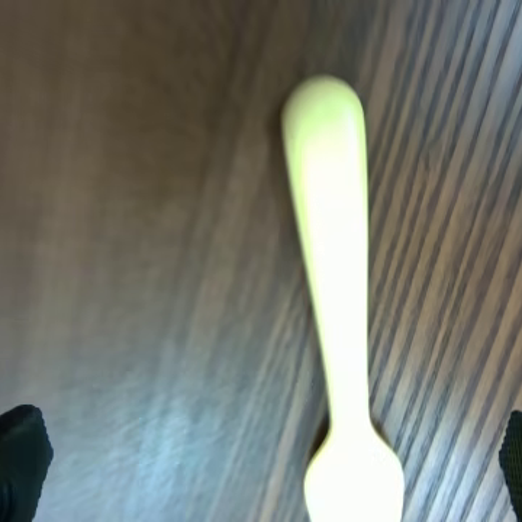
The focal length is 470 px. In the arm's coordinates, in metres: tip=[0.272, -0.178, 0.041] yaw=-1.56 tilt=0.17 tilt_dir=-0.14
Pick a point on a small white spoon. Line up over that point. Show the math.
Small white spoon: pixel (354, 479)
Going straight down, the gripper lands at: (270, 326)
Error right in the image ≈ 0.028 m
Error up in the image ≈ -0.054 m
Image right, in the arm's axes = (cos(yaw), sin(yaw)) = (cos(-1.56), sin(-1.56)) = (0.011, -1.000)
Image up, in the arm's axes = (-sin(yaw), cos(yaw)) = (1.000, 0.011)
Move = error right × image right + error up × image up = 0.028 × (0.011, -1.000) + (-0.054) × (1.000, 0.011) = (-0.054, -0.029) m
Goal = tip + move = (0.272, -0.178) + (-0.054, -0.029) = (0.218, -0.207) m
Distance to move = √((-0.054)² + (-0.029)²) = 0.061 m
Already lined up (within 0.02 m)? 0.061 ≥ 0.02, so no
